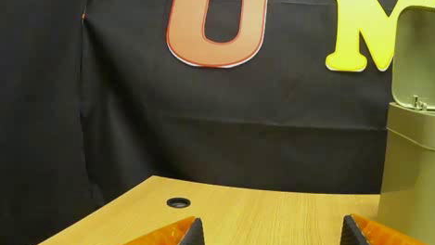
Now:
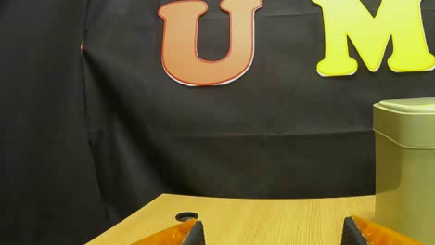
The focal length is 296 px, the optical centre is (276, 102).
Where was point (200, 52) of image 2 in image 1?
[208, 32]
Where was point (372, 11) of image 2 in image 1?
[387, 10]
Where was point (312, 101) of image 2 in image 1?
[317, 94]
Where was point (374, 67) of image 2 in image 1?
[383, 66]
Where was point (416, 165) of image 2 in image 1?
[432, 167]
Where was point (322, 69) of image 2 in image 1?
[331, 62]
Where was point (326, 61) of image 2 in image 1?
[335, 55]
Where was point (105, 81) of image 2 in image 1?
[104, 54]
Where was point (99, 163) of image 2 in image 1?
[89, 140]
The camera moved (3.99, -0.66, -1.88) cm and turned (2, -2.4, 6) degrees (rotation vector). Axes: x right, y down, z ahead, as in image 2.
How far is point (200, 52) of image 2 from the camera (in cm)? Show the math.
Same point in image 1: (208, 32)
Lens distortion: too large to triangulate
Estimated depth ≈ 78.2 cm
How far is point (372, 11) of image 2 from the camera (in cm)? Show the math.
Same point in image 1: (387, 10)
Lens distortion: too large to triangulate
Estimated depth ≈ 77.5 cm
